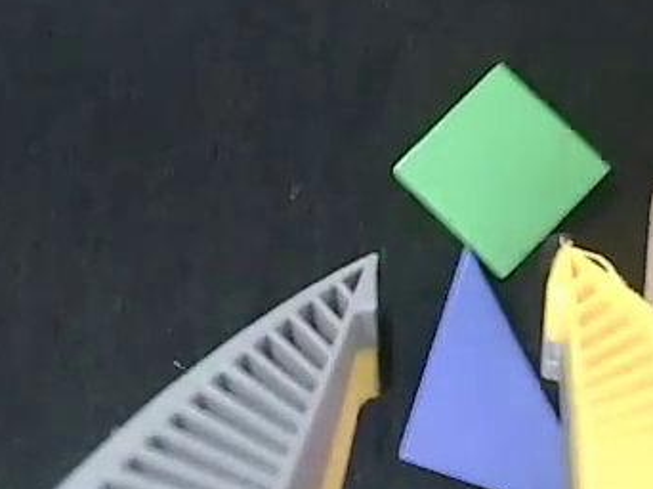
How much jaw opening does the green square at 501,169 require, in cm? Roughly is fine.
3 centimeters.
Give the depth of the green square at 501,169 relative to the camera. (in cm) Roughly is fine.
19 centimeters.
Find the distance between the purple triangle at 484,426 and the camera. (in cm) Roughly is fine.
18 centimeters.
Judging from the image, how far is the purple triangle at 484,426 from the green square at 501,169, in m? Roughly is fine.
0.05 meters.
